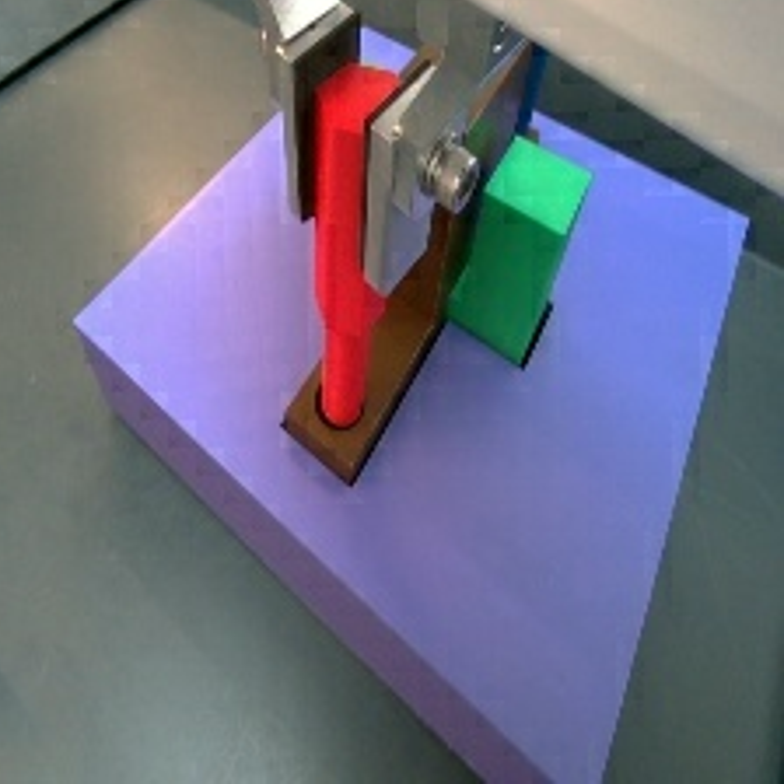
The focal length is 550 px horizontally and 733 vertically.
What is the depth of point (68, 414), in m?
0.276
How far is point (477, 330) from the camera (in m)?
0.228
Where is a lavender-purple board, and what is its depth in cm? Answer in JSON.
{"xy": [491, 561], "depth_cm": 18.7}
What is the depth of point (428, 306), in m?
0.218
